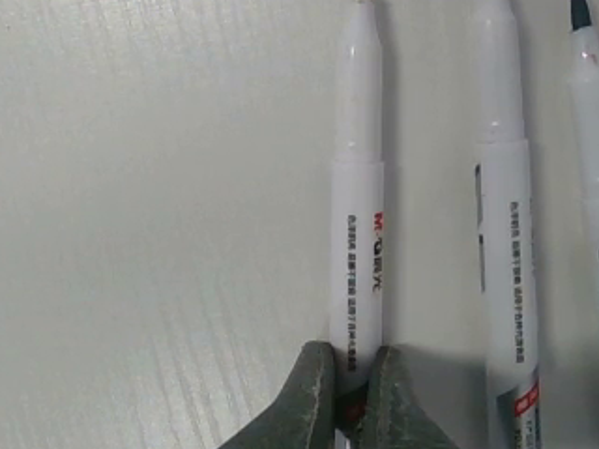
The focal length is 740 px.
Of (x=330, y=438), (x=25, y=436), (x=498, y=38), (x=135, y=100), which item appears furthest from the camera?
(x=25, y=436)

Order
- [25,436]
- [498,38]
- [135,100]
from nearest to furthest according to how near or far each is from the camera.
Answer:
[498,38], [135,100], [25,436]

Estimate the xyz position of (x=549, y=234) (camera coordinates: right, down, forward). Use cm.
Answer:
(4.7, 0.2, 13.4)

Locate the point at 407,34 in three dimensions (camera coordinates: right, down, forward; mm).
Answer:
(20, -34, 133)

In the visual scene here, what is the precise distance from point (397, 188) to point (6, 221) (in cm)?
8.2

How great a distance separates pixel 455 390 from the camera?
0.14 metres

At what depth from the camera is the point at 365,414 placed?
103 mm

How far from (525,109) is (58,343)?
10.8 centimetres

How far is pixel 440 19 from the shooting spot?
0.431 feet

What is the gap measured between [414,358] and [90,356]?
0.07 meters

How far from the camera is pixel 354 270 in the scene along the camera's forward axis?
0.14 m

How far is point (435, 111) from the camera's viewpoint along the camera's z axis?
135mm

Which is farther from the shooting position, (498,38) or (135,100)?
(135,100)

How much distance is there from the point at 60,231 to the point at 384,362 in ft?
0.24

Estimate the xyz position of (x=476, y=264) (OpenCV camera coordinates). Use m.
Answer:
(0.034, 0.008, 0.138)

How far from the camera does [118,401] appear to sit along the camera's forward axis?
0.16 m

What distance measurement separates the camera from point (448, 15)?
131 mm

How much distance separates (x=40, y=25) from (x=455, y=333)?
10.0 cm

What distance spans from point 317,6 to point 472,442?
91 mm

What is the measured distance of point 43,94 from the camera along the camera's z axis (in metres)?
0.15

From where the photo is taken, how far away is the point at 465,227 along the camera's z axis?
137mm

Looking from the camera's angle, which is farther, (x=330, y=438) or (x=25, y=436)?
(x=25, y=436)
